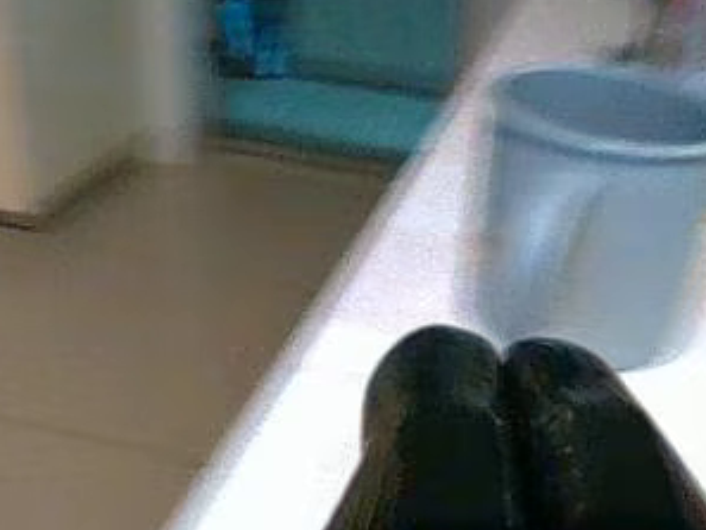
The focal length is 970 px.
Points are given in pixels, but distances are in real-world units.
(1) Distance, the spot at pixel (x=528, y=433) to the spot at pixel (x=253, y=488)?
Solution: About 18.6 cm apart.
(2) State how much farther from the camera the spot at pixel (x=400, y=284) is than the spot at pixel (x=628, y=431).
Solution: Around 28.1 cm deeper.
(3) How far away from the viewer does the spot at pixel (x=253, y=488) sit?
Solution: It's roughly 25.7 cm from the lens.
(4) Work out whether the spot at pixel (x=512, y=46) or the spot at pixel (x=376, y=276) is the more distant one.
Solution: The spot at pixel (x=512, y=46) is the farther one.
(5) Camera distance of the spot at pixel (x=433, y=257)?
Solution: Maybe 38.0 cm.
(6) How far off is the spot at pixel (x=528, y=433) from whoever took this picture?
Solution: Roughly 8.1 cm from the viewpoint.
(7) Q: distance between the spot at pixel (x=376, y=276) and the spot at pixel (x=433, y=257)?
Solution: Looks like 2.8 cm.
